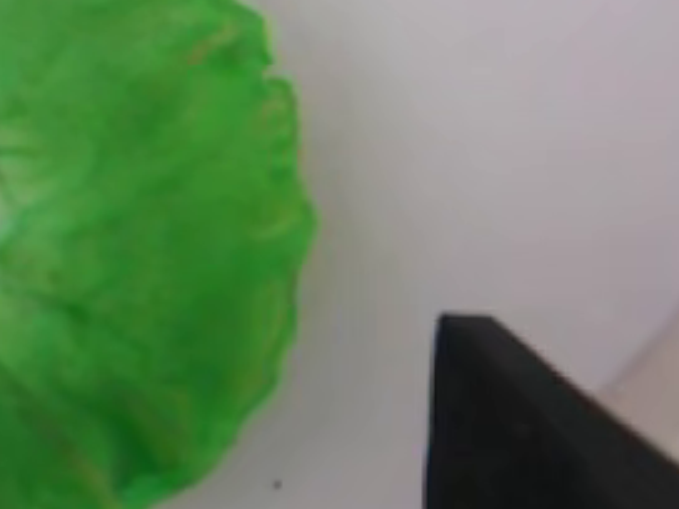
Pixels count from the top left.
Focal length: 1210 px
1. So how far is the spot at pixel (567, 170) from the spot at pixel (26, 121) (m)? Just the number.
0.083
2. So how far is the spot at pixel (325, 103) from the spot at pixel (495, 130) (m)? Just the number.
0.028
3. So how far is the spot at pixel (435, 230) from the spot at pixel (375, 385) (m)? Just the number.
0.027
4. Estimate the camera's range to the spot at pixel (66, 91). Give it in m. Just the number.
0.173
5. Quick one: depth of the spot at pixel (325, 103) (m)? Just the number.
0.200
